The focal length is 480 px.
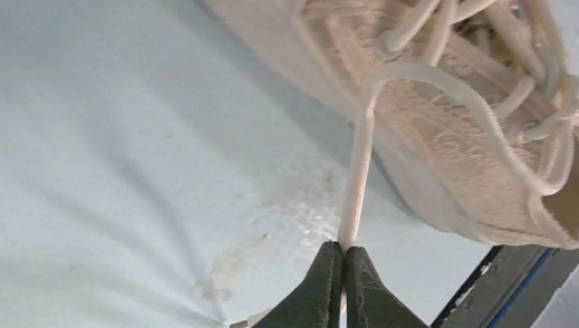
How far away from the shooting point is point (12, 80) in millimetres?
154

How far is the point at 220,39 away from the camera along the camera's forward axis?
0.179m

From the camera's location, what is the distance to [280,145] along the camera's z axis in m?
0.206

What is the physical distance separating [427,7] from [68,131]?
0.392ft

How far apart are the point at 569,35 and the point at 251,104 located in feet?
0.702

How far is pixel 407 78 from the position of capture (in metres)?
0.145

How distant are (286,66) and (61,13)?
2.75 inches

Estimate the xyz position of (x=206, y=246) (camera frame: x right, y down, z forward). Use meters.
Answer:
(-0.034, 0.035, 0.205)

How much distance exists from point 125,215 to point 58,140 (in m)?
0.036

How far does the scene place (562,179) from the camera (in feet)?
0.526

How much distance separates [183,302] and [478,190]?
0.431 ft

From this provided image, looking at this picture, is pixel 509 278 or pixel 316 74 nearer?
pixel 316 74

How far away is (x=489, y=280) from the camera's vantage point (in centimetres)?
32.9

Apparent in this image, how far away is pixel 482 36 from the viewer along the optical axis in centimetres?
15.6

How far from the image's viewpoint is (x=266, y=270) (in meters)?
0.226

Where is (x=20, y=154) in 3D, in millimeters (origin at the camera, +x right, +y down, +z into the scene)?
(-83, -3, 161)

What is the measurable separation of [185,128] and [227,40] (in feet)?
0.116

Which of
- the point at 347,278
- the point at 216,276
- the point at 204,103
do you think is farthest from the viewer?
the point at 216,276

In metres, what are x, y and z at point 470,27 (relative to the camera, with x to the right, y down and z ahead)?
(0.060, -0.045, 0.155)

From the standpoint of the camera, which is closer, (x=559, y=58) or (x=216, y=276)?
(x=559, y=58)

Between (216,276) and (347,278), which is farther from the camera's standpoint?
(216,276)

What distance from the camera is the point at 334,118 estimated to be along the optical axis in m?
0.215

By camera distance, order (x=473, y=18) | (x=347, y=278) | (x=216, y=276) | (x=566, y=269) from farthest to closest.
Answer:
1. (x=566, y=269)
2. (x=216, y=276)
3. (x=473, y=18)
4. (x=347, y=278)
